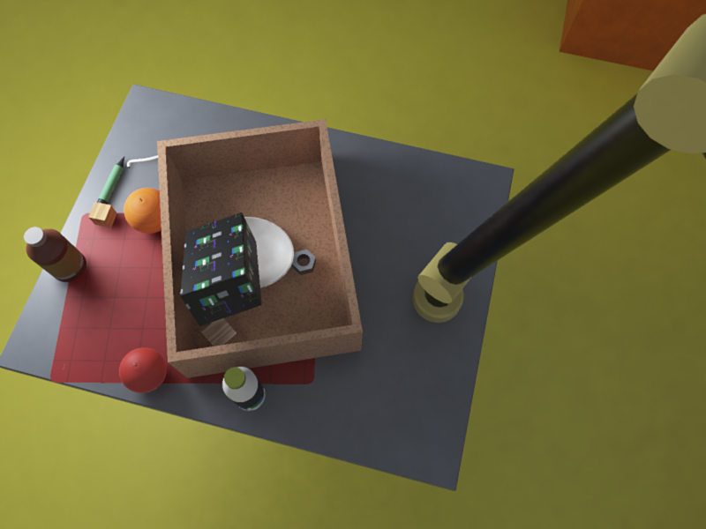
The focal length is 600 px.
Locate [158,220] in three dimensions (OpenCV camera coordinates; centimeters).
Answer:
(-34.8, -7.8, 107.2)

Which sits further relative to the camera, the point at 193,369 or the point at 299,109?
the point at 299,109

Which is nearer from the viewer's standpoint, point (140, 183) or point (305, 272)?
point (305, 272)

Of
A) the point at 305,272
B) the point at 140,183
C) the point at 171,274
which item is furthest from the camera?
the point at 140,183

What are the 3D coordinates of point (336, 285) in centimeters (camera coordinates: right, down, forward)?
(-3.0, 3.7, 108.3)

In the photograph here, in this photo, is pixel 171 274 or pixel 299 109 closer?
pixel 171 274

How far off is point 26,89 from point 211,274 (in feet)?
5.519

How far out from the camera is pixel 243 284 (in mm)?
866

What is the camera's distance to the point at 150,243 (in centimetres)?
111.4

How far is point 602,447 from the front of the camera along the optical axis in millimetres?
1672

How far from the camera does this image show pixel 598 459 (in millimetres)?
1659

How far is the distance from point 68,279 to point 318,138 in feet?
1.693

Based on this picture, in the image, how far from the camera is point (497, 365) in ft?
5.762

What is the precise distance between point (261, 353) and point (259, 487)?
82.3 centimetres

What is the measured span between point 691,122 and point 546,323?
4.833 ft

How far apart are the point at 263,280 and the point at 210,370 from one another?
178 mm

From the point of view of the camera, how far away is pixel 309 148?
113.1 centimetres

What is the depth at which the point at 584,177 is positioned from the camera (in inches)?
20.88

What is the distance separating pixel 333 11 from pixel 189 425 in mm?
1570

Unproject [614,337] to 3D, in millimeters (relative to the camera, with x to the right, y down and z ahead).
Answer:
(782, 218, 1791)

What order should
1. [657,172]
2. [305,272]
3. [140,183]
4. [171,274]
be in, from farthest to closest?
[657,172] > [140,183] > [305,272] > [171,274]

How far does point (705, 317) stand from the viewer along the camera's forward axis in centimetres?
181.6

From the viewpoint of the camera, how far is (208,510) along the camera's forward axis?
1.603 meters
